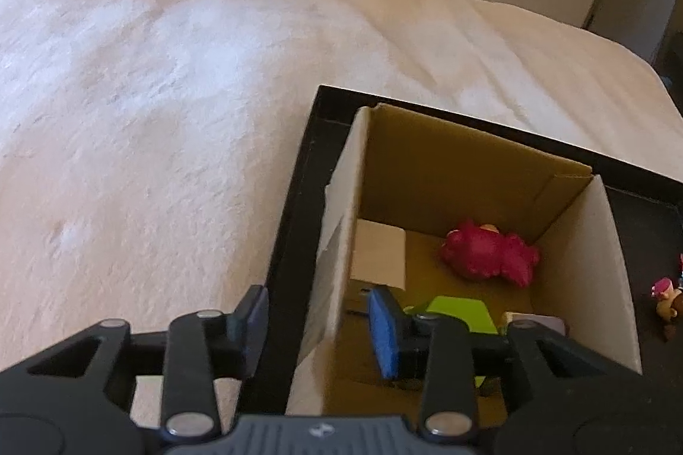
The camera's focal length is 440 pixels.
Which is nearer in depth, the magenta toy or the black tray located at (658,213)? The magenta toy
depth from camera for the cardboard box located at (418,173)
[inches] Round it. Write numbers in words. Ten inches
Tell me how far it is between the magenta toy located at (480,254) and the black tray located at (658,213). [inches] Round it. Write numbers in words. Eleven inches
